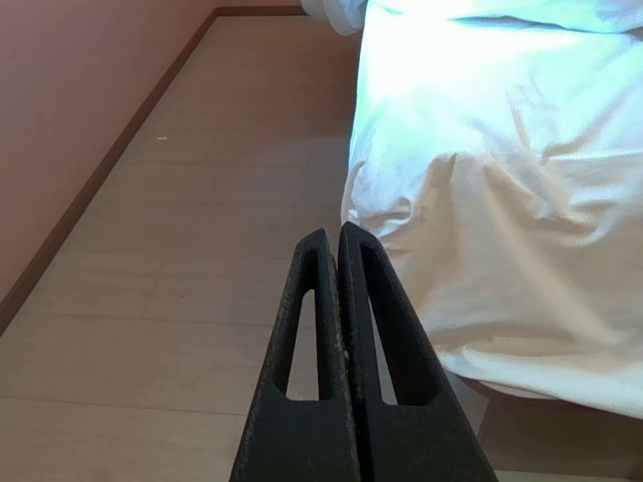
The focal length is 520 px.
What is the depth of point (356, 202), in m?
0.490
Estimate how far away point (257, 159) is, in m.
1.450
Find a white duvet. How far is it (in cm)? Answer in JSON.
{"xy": [572, 185], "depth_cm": 42.0}
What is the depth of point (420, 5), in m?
0.591
